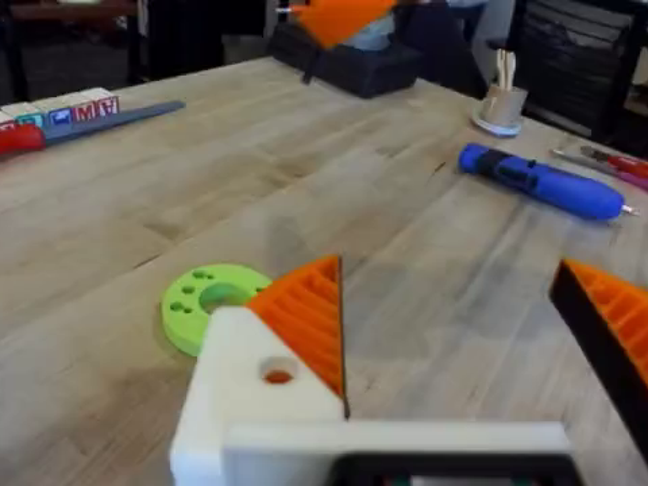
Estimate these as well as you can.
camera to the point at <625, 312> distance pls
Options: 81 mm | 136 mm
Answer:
136 mm
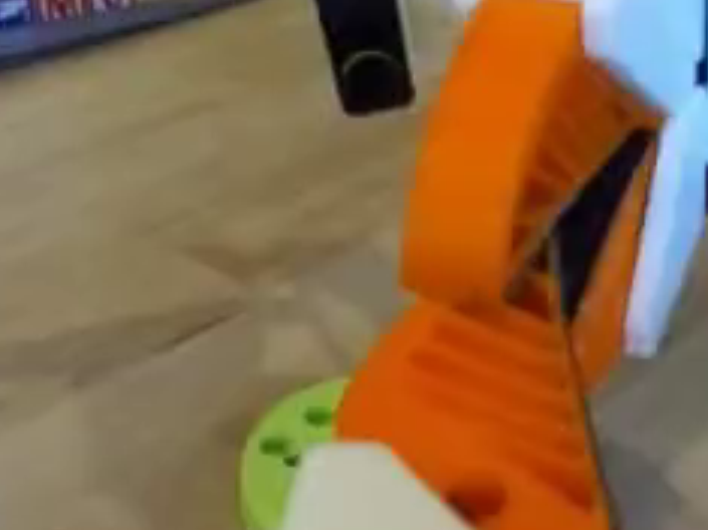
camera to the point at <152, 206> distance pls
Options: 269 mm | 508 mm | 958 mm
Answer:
508 mm
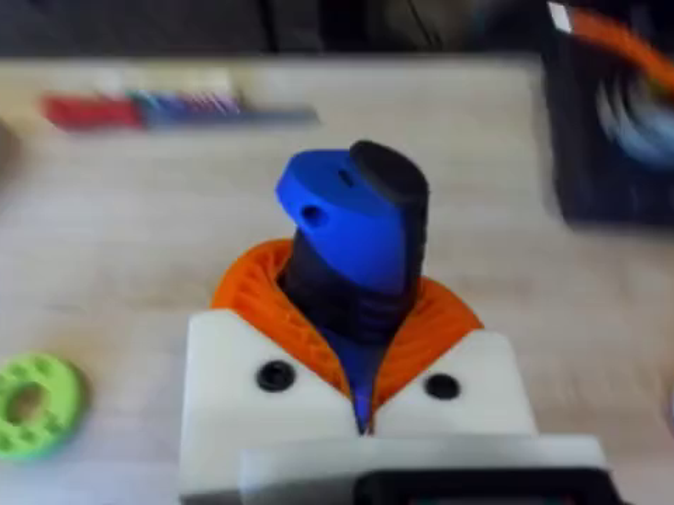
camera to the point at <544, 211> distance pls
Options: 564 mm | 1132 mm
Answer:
564 mm
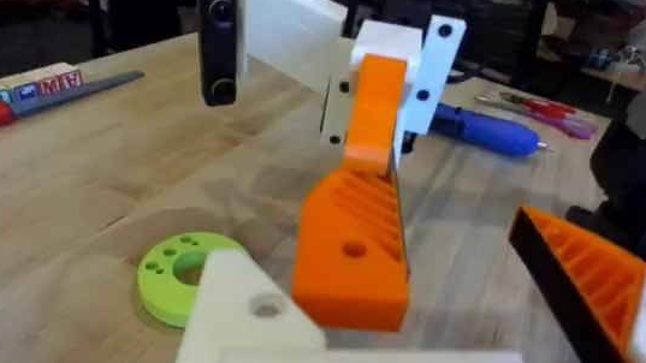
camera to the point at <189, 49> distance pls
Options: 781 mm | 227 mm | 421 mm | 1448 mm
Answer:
781 mm
